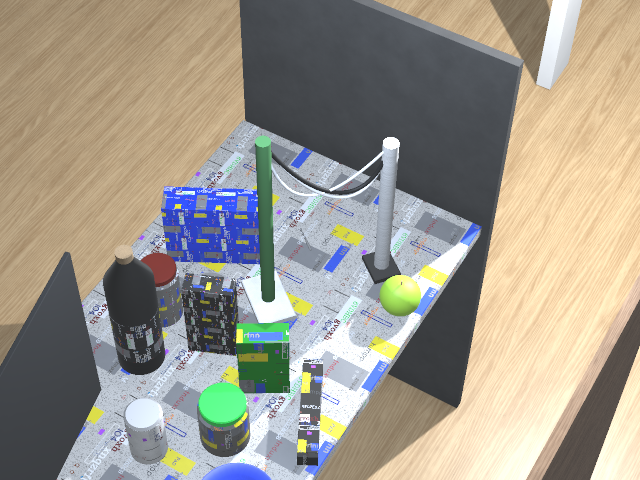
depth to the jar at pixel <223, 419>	2.15 metres.
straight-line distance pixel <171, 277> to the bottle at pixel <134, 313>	0.14 metres.
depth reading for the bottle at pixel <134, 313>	2.19 metres.
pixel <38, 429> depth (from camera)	1.91 metres.
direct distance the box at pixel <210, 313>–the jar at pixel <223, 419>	0.21 metres.
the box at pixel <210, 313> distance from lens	2.27 metres.
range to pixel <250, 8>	2.52 metres.
